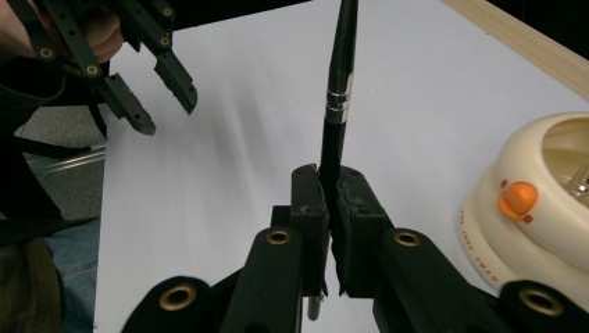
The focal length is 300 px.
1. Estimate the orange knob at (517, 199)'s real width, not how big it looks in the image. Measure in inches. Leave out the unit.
0.8
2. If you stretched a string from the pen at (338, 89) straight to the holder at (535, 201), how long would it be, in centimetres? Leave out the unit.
13.9
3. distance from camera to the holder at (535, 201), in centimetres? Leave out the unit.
15.2
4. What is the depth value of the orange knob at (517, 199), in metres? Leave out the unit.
0.157
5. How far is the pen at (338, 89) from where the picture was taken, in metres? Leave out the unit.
0.076
